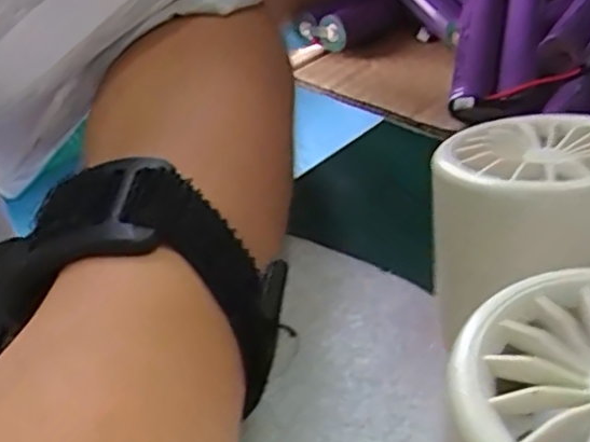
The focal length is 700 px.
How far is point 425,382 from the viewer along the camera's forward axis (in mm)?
180

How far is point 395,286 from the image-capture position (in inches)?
8.47

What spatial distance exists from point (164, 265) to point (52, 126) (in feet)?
0.433

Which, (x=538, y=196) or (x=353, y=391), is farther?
(x=353, y=391)

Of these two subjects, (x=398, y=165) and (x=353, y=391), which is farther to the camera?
(x=398, y=165)

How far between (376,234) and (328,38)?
0.136 meters

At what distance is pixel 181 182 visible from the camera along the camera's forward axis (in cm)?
15.5

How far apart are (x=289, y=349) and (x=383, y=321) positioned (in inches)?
2.06

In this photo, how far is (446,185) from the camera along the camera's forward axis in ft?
0.550

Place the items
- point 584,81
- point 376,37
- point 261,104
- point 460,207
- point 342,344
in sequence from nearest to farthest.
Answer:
1. point 460,207
2. point 342,344
3. point 261,104
4. point 584,81
5. point 376,37

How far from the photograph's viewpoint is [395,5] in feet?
1.241

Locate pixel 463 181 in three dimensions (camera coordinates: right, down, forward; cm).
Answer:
(3.9, -0.9, 16.3)

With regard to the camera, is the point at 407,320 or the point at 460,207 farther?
the point at 407,320

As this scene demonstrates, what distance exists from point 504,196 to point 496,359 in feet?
0.169

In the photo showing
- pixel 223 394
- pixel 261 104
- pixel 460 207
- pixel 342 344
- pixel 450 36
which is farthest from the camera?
pixel 450 36

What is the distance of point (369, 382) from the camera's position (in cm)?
18.1

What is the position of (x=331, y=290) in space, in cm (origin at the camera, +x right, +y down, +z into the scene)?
(1.1, 2.1, 21.5)

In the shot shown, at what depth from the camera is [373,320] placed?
20.2 centimetres

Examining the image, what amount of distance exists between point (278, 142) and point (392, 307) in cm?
6.7

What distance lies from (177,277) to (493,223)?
0.077 m

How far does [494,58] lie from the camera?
28.9 centimetres

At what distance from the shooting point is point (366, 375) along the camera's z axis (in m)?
0.183

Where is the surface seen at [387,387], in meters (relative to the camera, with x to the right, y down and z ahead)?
(0.024, 0.043, 0.180)
